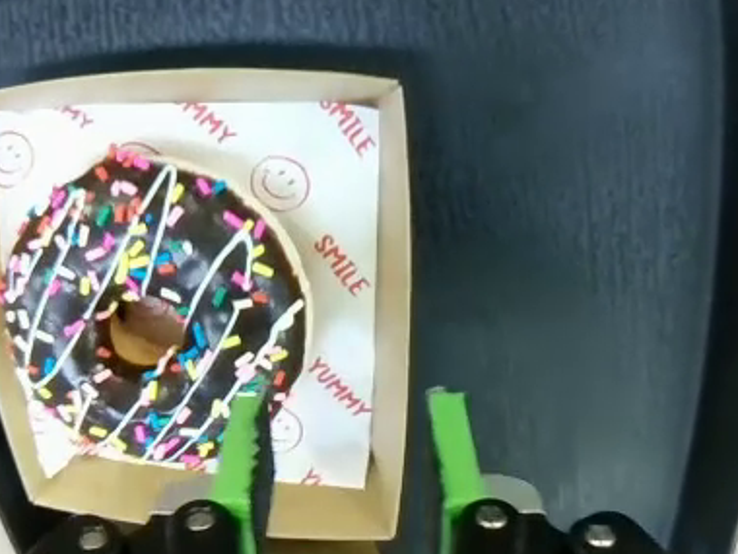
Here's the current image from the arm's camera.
[INFO] Euclidean the surface at x=399, y=298–the surface at x=228, y=43 (centimeters): 9.0
[INFO] depth offset the surface at x=715, y=442 relative to the surface at x=228, y=43 (centimeters): 3.8
[INFO] measured depth of the surface at x=309, y=76 (centimeters): 18.4
[INFO] the surface at x=274, y=296 distance from lens (centimeters): 18.9
